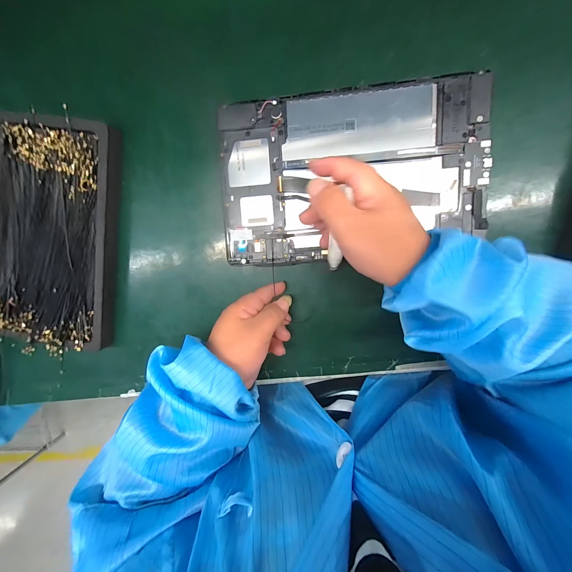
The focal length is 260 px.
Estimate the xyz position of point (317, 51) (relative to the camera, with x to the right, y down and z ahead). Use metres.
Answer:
(0.031, -0.230, 0.257)

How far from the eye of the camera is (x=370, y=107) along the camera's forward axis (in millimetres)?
234

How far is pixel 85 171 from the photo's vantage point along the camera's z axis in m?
0.280

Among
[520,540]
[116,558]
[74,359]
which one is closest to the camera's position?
[520,540]

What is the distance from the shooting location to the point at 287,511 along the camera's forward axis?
184 millimetres

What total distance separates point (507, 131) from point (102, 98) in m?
0.412

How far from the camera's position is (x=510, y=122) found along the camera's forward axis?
24.4 centimetres

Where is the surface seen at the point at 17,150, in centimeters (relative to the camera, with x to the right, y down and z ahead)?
(-28.9, -14.6, 28.2)

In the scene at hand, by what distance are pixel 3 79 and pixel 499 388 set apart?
59.2 centimetres

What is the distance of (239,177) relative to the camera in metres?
0.255

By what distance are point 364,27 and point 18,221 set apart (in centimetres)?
41.3

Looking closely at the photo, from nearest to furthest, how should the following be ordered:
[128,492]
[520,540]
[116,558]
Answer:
[520,540], [116,558], [128,492]

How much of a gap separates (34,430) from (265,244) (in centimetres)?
156.7

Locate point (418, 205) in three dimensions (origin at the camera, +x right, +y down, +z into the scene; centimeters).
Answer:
(12.4, -7.5, 24.5)

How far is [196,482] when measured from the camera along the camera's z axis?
0.227 meters

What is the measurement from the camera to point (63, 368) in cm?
30.8

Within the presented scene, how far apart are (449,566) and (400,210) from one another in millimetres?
197

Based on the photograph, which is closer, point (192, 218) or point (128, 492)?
point (128, 492)

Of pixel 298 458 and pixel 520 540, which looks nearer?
pixel 520 540

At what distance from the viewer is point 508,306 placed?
0.532 feet

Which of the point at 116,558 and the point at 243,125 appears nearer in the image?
the point at 116,558

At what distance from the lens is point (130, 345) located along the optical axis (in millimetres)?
325

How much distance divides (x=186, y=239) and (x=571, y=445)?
34.4 cm
